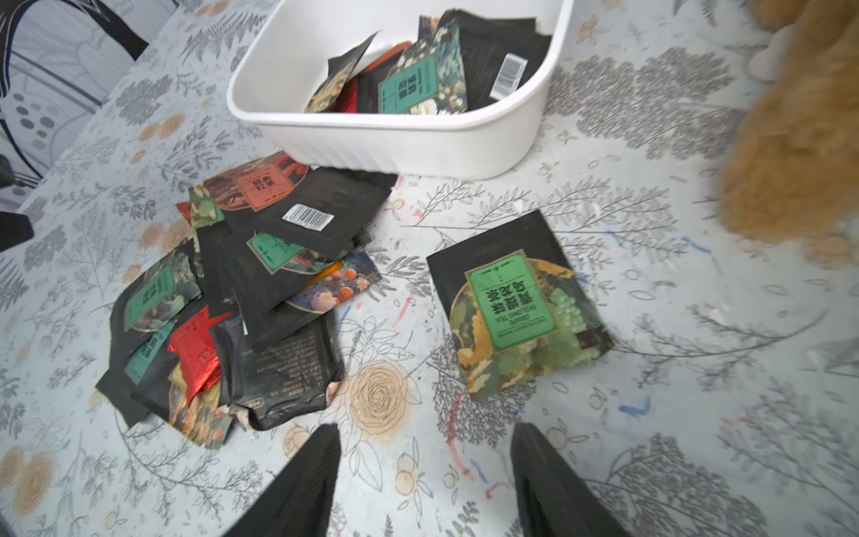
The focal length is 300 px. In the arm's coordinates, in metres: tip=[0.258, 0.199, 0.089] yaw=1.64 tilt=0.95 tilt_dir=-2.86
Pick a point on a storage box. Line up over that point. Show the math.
Storage box: pixel (472, 144)
Spot straight below the gripper: (467, 436)
Error right in the picture ≈ 0.018 m
Error up in the picture ≈ 0.141 m
Picture right, in the arm's axes = (cos(yaw), sin(yaw)) = (cos(1.64), sin(1.64)) = (-0.069, 0.998)
Picture up, in the arm's axes = (-sin(yaw), cos(yaw)) = (-0.998, -0.069)
Move = error right × picture right + error up × picture up = 0.018 × (-0.069, 0.998) + 0.141 × (-0.998, -0.069) = (-0.142, 0.008) m
Target = tip + move = (0.258, 0.199) + (-0.142, 0.008) = (0.116, 0.207) m
Length of the move = √((-0.142)² + 0.008²) = 0.142 m
Lined up to begin with (within 0.02 m)? 0.142 ≥ 0.02, so no
